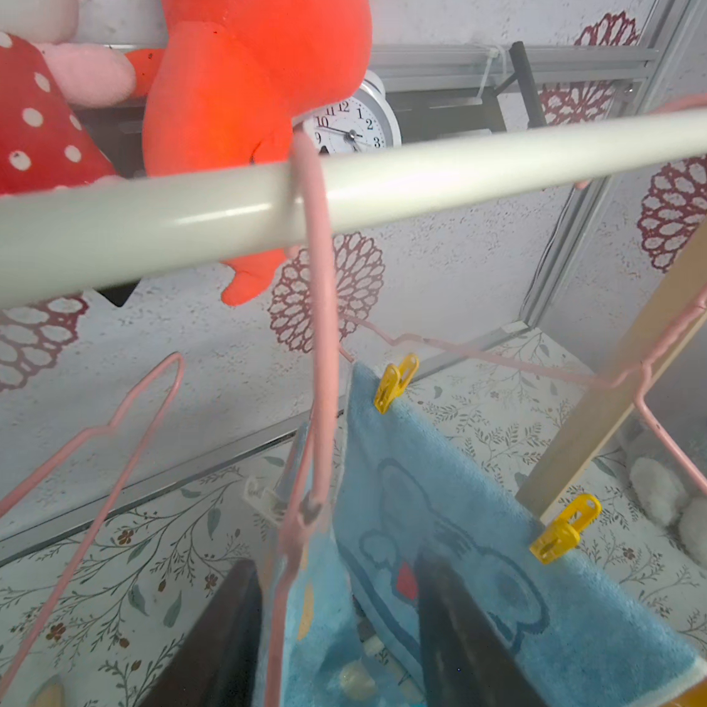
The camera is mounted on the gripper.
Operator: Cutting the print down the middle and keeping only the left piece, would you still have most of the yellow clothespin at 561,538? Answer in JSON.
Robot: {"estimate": "no"}
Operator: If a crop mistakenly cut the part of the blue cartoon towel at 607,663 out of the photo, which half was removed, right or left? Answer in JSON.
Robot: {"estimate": "right"}
